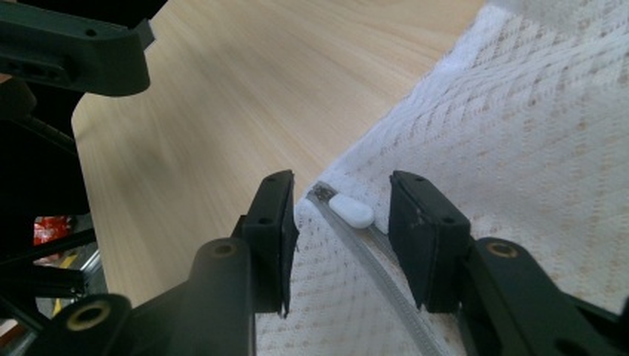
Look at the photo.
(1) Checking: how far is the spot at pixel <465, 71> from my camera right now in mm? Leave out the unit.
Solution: 132
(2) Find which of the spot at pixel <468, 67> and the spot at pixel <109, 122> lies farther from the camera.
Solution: spot at pixel <109, 122>
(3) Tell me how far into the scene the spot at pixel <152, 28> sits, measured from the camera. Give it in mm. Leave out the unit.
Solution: 320
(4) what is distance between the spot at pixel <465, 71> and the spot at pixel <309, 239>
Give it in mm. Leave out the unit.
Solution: 96
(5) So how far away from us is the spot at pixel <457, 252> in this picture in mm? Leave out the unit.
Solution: 69
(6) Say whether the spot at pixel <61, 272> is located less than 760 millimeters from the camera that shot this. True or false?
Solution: False.
